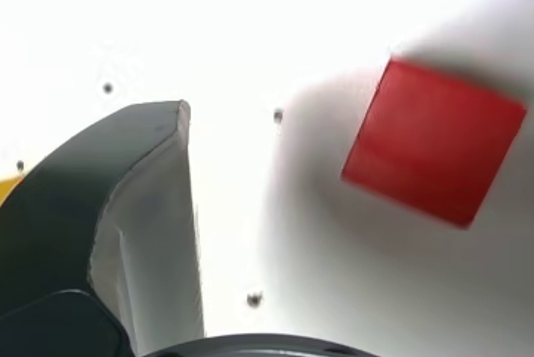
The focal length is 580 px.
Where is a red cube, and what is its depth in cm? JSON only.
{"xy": [432, 141], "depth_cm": 17.7}
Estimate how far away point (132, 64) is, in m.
0.24
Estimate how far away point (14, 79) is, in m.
0.26
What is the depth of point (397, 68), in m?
0.18
